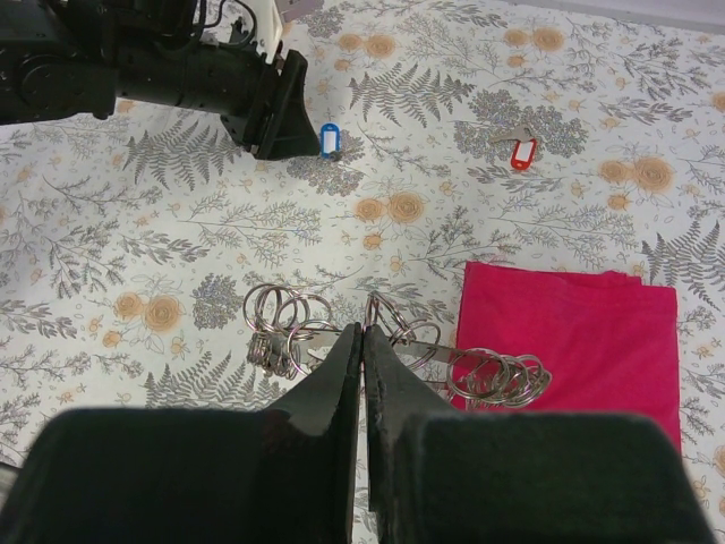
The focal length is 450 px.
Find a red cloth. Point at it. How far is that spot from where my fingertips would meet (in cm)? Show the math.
Where the fingertips would meet: at (364, 332), depth ≈ 14.9 cm
Red cloth: at (600, 331), depth ≈ 42.5 cm
Forward = object depth - fingertip depth = 42.5 - 14.9 = 27.6 cm
Right of the fingertips ≈ 22.7 cm
Down from the fingertips ≈ 3.4 cm
Distance = sqrt(forward^2 + right^2 + down^2) = sqrt(27.6^2 + 22.7^2 + 3.4^2) = 35.9 cm
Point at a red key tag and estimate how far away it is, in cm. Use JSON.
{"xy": [522, 158], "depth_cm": 50.9}
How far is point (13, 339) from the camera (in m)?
0.473
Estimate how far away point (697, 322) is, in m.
0.442
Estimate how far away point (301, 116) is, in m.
0.424
